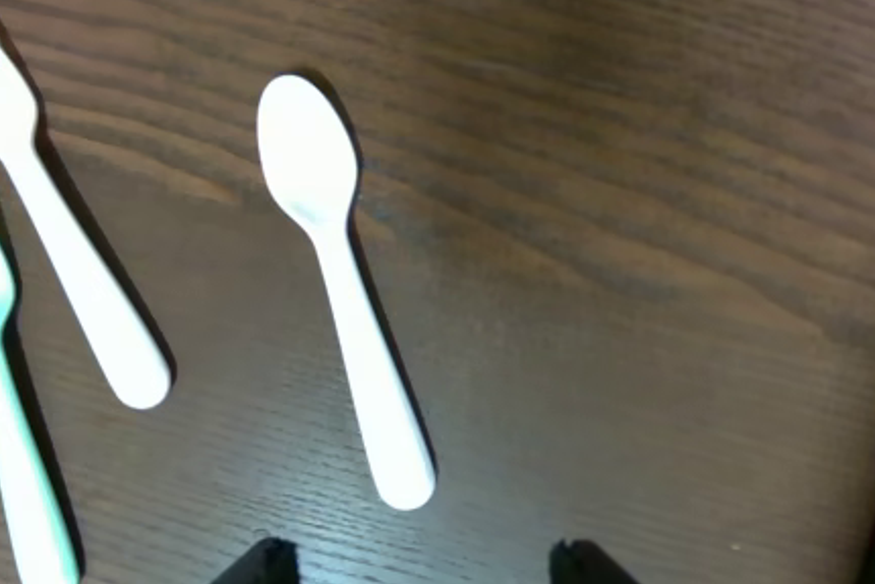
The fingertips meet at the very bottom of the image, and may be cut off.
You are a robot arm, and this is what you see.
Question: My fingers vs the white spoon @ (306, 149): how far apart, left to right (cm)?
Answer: Left: 3.9 cm

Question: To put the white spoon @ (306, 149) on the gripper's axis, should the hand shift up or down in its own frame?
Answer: Up

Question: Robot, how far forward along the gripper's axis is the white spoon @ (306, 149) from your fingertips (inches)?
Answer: 6.7 in

